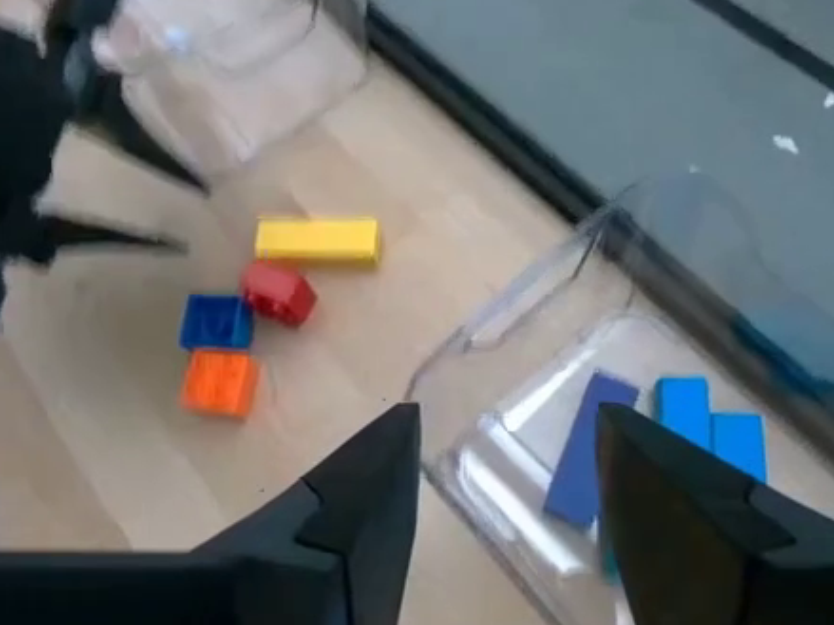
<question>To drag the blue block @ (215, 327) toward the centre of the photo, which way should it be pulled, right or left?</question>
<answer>Right</answer>
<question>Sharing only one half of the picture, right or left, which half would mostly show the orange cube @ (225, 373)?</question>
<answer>Left</answer>
